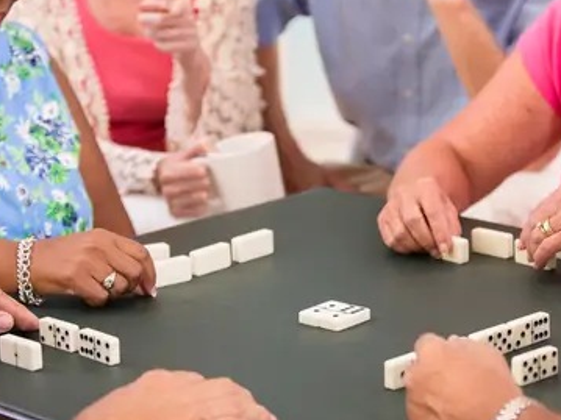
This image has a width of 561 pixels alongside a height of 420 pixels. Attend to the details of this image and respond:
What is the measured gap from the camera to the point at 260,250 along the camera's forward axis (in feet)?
7.95

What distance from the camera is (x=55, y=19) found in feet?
11.8

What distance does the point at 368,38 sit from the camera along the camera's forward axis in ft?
12.4

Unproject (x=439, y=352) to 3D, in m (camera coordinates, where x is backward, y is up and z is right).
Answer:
(-1.73, -0.15, 0.17)

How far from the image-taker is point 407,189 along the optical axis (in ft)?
8.23

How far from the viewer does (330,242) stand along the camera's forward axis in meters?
2.49

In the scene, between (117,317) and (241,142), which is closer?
(117,317)

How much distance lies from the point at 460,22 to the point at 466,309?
1.42 meters

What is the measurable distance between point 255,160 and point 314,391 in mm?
1582

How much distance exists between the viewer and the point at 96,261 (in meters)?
2.19

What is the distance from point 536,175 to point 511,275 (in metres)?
1.24

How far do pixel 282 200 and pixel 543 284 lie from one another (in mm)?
645

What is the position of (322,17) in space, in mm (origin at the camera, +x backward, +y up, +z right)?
(-3836, 450, 99)

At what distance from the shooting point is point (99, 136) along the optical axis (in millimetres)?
3620

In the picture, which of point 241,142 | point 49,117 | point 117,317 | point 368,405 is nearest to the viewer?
point 368,405

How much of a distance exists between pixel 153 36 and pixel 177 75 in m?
0.12

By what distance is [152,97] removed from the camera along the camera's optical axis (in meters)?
3.63

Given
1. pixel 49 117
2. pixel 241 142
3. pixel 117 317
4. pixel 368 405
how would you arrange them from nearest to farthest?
pixel 368 405 → pixel 117 317 → pixel 49 117 → pixel 241 142

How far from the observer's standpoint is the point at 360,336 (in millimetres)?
2023

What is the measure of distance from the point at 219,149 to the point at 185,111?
0.21 metres

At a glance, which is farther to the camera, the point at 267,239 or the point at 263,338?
the point at 267,239

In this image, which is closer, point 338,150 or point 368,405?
point 368,405

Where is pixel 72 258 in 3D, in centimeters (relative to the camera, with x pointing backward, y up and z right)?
(-219, -6, -27)
